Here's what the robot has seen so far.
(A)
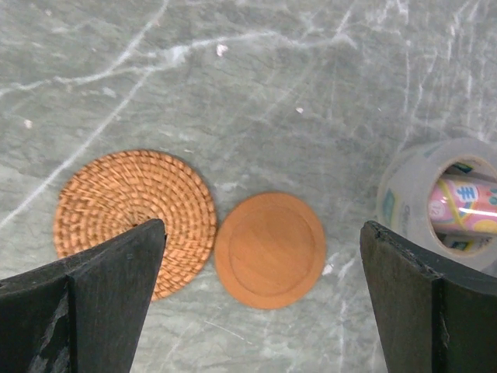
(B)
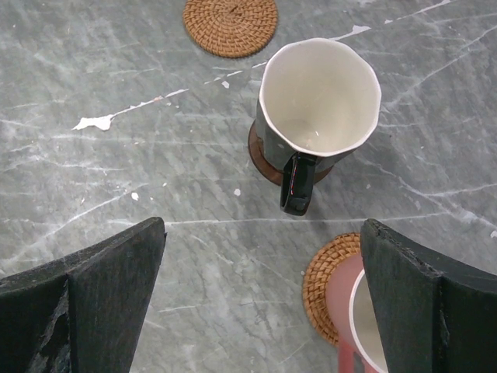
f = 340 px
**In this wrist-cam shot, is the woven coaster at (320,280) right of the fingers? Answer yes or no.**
yes

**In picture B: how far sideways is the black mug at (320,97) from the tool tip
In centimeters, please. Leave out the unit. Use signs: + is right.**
+4.4

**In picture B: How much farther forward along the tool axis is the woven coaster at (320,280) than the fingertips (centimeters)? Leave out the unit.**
5.2

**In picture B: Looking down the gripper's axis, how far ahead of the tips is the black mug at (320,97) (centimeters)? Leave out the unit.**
15.9

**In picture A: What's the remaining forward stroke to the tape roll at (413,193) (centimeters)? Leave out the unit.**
8.1

